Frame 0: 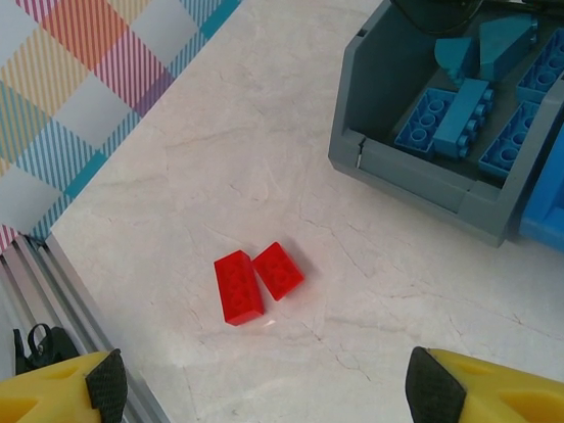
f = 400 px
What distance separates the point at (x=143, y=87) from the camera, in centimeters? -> The camera is 64cm from the point at (x=143, y=87).
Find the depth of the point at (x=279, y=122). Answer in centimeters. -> 47cm, roughly.
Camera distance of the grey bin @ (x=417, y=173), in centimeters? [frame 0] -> About 30cm from the camera.
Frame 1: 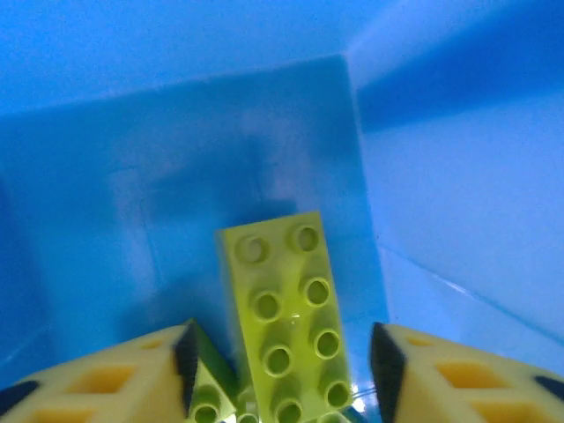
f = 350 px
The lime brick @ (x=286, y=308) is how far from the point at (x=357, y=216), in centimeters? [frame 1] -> Looks like 5cm.
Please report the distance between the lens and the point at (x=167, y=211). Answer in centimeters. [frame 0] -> Estimated at 48cm.
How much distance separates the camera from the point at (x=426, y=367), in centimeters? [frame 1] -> It's 7cm away.
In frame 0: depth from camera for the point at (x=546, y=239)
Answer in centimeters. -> I'd estimate 27cm.
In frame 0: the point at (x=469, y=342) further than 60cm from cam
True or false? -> false
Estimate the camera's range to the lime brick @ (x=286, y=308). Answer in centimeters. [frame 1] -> I'd say 11cm.
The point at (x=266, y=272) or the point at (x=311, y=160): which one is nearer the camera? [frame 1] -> Should be the point at (x=266, y=272).
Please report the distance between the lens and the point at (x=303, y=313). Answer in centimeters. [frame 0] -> The depth is 36cm.
